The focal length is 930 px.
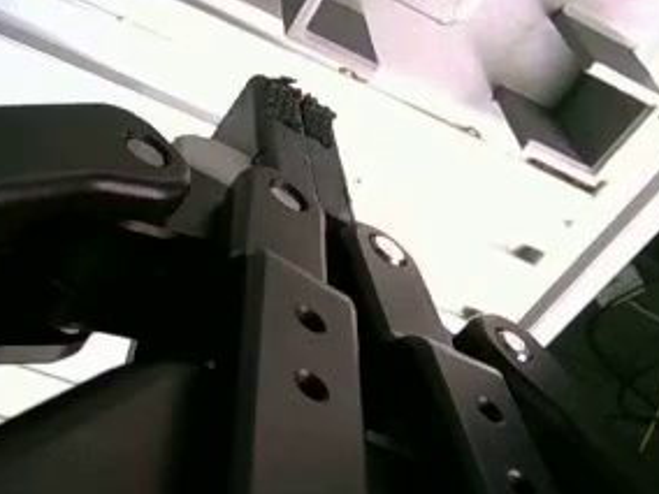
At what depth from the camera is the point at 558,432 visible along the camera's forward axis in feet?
0.395

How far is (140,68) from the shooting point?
0.343 metres

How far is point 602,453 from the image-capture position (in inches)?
4.66

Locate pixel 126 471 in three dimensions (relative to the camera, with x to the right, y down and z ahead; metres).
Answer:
(-0.018, 0.020, 0.078)

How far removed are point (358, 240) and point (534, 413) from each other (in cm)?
3.4

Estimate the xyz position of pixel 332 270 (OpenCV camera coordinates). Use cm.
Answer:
(0.0, 0.3, 13.5)

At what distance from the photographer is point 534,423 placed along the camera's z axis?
12.3 centimetres

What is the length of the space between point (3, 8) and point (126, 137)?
0.766 ft

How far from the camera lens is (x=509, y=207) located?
403 mm

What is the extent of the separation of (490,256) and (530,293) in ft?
0.098

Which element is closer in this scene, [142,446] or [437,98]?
[142,446]

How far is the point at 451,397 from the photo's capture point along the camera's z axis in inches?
4.10

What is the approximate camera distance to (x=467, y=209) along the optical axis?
40.0 centimetres

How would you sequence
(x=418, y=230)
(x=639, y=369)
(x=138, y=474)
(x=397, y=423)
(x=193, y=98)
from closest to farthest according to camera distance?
(x=138, y=474), (x=397, y=423), (x=193, y=98), (x=418, y=230), (x=639, y=369)

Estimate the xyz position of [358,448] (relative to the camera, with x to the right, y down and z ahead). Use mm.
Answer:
(3, 19, 88)

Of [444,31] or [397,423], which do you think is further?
[444,31]

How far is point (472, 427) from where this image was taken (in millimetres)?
101

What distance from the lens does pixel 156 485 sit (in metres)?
0.078

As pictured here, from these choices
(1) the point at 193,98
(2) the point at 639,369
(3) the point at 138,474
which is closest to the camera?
(3) the point at 138,474

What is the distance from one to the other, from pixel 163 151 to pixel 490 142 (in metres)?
0.275

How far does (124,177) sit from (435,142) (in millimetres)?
279

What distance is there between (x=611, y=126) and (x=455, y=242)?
0.092 meters

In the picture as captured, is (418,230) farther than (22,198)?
Yes
